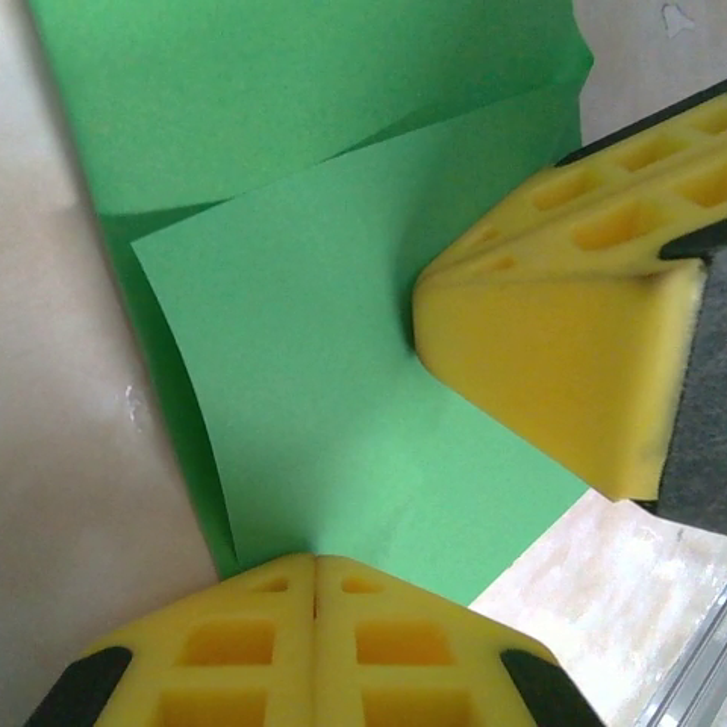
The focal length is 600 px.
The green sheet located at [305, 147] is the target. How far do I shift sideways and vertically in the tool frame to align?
0.002m to the left, 0.064m up
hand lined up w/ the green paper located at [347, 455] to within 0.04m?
Yes
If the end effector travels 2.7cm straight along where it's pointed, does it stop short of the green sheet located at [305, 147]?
No
